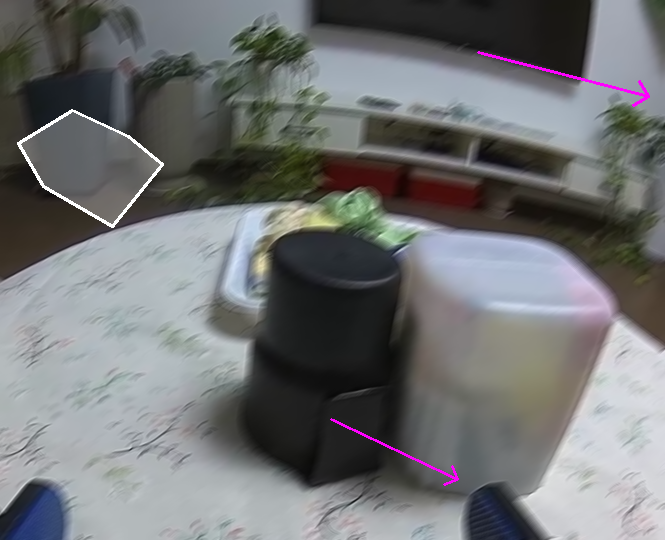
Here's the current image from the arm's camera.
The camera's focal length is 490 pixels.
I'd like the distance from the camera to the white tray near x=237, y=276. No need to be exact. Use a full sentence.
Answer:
The distance between the lens and the white tray near x=237, y=276 is 39 cm.
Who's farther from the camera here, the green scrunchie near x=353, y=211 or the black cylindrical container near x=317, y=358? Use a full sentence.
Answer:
Depth comparison of the green scrunchie near x=353, y=211 and the black cylindrical container near x=317, y=358: the farther is the green scrunchie.
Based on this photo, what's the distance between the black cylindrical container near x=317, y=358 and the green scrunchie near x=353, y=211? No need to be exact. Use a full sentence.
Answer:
The direct distance between the black cylindrical container near x=317, y=358 and the green scrunchie near x=353, y=211 works out to 23 cm.
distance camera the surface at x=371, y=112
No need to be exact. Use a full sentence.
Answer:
The range from the camera to the surface at x=371, y=112 is 191 cm.
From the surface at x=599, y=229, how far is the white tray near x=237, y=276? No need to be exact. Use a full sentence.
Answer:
Measured in 3D, the distance from the surface at x=599, y=229 to the white tray near x=237, y=276 is 244 cm.
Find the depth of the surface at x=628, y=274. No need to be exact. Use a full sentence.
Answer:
The estimated depth of the surface at x=628, y=274 from the camera is 193 cm.
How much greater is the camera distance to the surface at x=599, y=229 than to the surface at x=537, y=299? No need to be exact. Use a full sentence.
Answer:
The offset in depth of the surface at x=599, y=229 relative to the surface at x=537, y=299 is 209 cm.
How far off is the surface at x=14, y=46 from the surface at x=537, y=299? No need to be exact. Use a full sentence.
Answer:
The vector from the surface at x=537, y=299 to the surface at x=14, y=46 has a length of 234 cm.
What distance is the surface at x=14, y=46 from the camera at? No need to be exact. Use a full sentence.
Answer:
The camera sees the surface at x=14, y=46 at a depth of 168 cm.
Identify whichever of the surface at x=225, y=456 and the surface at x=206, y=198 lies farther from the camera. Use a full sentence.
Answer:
Of the surface at x=225, y=456 and the surface at x=206, y=198, the one sitting further away is the surface at x=206, y=198.
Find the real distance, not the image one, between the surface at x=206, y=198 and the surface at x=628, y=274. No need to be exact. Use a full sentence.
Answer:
distance from the surface at x=206, y=198 to the surface at x=628, y=274 is roughly 186 cm
